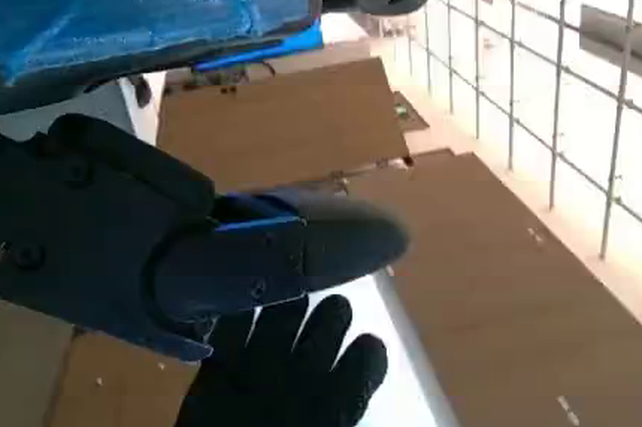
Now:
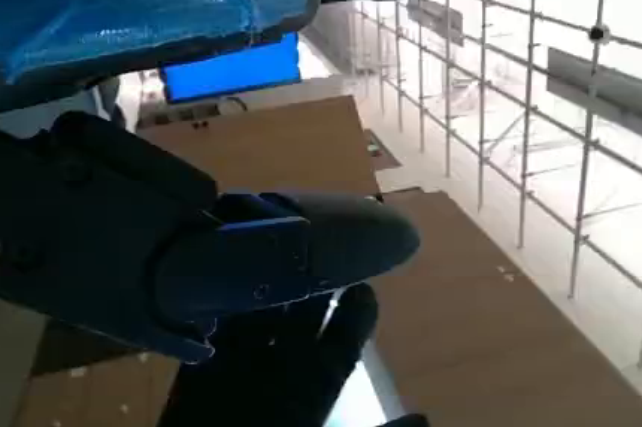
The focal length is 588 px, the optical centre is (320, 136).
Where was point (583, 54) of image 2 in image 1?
[617, 10]
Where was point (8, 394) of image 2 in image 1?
[52, 352]
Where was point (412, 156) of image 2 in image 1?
[441, 117]
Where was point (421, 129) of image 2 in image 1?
[450, 89]
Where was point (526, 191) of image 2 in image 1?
[557, 152]
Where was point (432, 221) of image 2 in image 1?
[460, 185]
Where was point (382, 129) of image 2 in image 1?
[411, 90]
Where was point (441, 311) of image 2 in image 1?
[469, 272]
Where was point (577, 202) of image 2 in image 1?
[609, 162]
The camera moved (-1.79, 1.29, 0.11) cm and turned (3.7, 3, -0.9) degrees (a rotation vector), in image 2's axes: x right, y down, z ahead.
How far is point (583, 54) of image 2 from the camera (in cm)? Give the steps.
In image 1: (617, 10)
Lens distortion: small
Without the rotation = (617, 10) rotated by (-3.7, -3, 0.9) degrees = (578, 56)
Disparity in x = 578 - 583 = -5 px, too small to triangulate
Depth ~ 297.0 cm
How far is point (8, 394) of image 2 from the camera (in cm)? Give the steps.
In image 1: (52, 352)
Lens distortion: small
Without the rotation = (52, 352) rotated by (-3.7, -3, 0.9) degrees = (2, 398)
Disparity in x = 2 - 8 = -6 px, too small to triangulate
Depth ~ 245.3 cm
